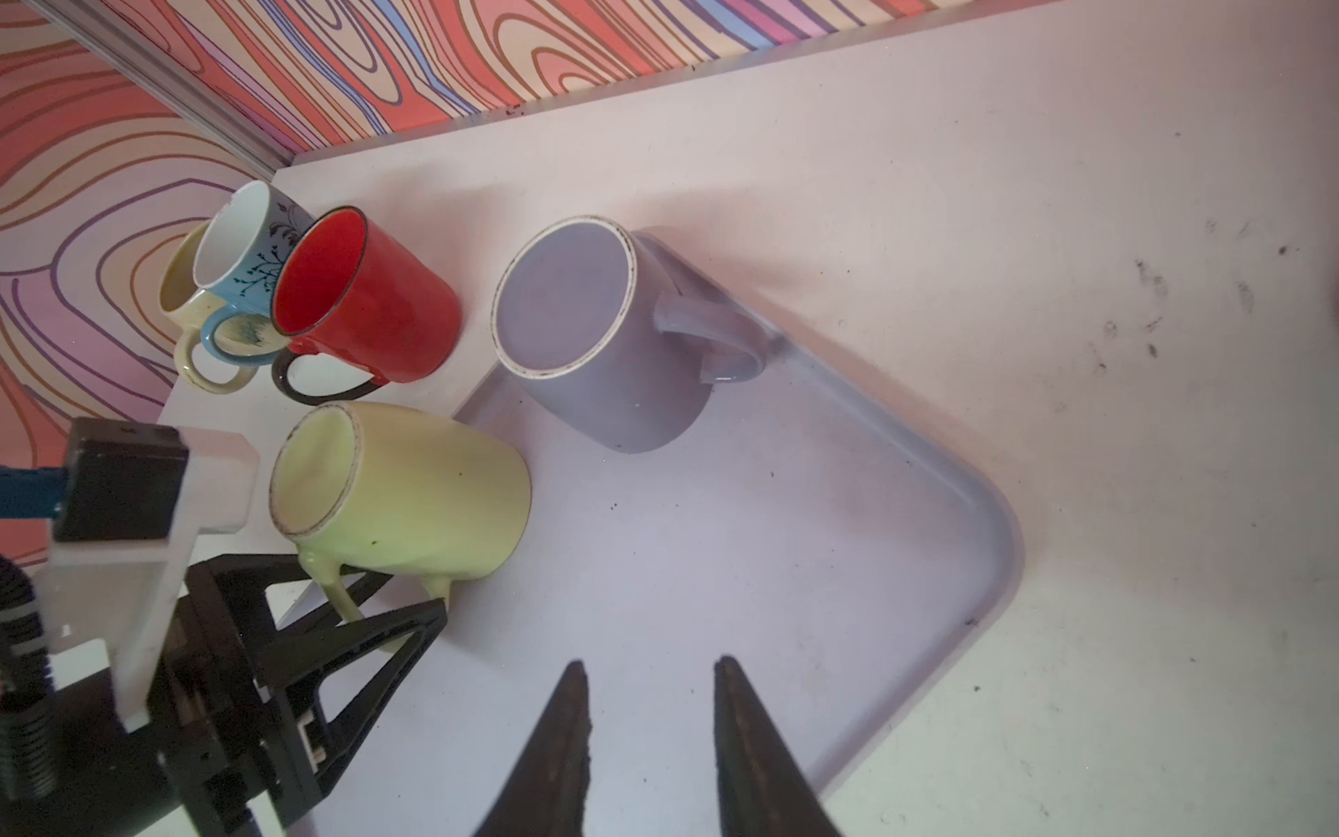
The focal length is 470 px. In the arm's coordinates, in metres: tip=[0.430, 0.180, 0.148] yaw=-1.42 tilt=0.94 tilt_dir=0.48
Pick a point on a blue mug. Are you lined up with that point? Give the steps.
Blue mug: pixel (253, 234)
Going straight down, the gripper lands at: (758, 652)
Offset right in the picture ≈ -0.310 m
Offset up in the picture ≈ 0.252 m
Picture right, in the arm's axes = (cos(yaw), sin(yaw)) = (cos(-1.42), sin(-1.42)) = (0.150, -0.989)
Picture up, in the arm's axes = (-sin(yaw), cos(yaw)) = (0.989, 0.150)
Move = offset right × picture right + offset up × picture up = -0.310 × (0.150, -0.989) + 0.252 × (0.989, 0.150) = (0.203, 0.344) m
Goal = tip + move = (0.430, 0.180) + (0.203, 0.344) = (0.633, 0.524) m
Length of the move = √(0.203² + 0.344²) = 0.399 m
Lined up (within 0.02 m)? 0.399 ≥ 0.02, so no
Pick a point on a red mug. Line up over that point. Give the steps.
Red mug: pixel (365, 306)
Going straight down, the gripper lands at: (758, 652)
Offset right in the picture ≈ -0.208 m
Offset up in the picture ≈ 0.181 m
Picture right, in the arm's axes = (cos(yaw), sin(yaw)) = (cos(-1.42), sin(-1.42)) = (0.150, -0.989)
Picture up, in the arm's axes = (-sin(yaw), cos(yaw)) = (0.989, 0.150)
Move = offset right × picture right + offset up × picture up = -0.208 × (0.150, -0.989) + 0.181 × (0.989, 0.150) = (0.148, 0.233) m
Goal = tip + move = (0.430, 0.180) + (0.148, 0.233) = (0.578, 0.413) m
Length of the move = √(0.148² + 0.233²) = 0.276 m
Already lined up (within 0.02 m)? 0.276 ≥ 0.02, so no
